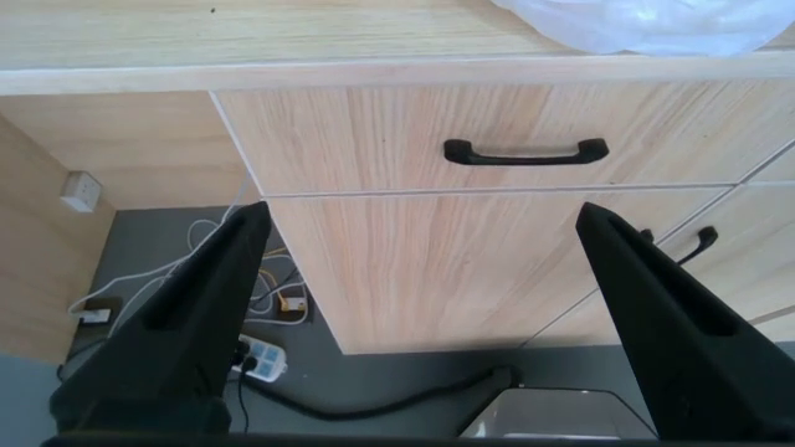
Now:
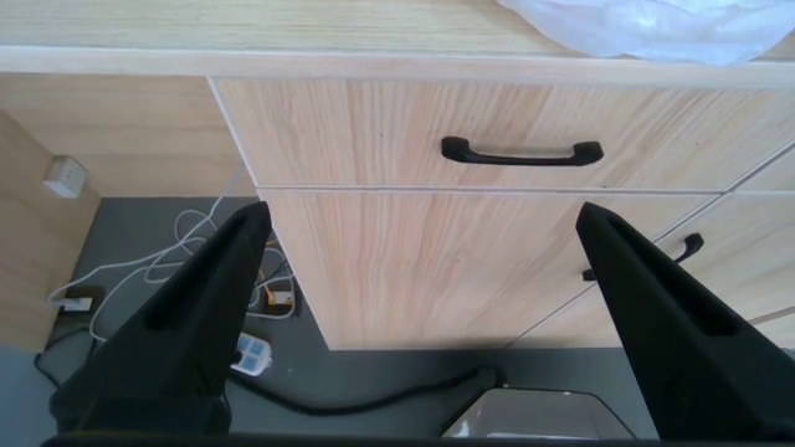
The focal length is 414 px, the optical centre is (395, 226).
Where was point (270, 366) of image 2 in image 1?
[285, 372]
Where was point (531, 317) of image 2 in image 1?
[544, 316]
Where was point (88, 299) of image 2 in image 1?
[107, 311]
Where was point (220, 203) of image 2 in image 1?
[230, 211]
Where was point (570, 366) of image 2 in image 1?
[587, 365]
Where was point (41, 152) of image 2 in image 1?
[57, 168]
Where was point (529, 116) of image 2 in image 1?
[531, 115]
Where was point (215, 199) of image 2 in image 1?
[226, 208]
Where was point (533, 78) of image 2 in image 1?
[533, 78]
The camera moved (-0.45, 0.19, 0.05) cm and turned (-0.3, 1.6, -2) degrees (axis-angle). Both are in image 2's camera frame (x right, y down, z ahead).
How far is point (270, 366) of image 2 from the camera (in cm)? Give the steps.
Match in image 1: (285, 372)
Lens distortion: small
With the camera's turn undone = (285, 372) rotated by (0.3, -1.6, 2) degrees = (268, 367)
Disparity in x = 268 - 270 = -2 px, too small to triangulate
Depth by eye ≈ 90.9 cm
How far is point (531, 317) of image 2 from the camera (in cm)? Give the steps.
Match in image 1: (544, 316)
Lens distortion: small
With the camera's turn undone = (544, 316) rotated by (0.3, -1.6, 2) degrees = (528, 318)
Disparity in x = 528 - 531 = -3 px, too small to triangulate
Depth by eye ≈ 71.8 cm
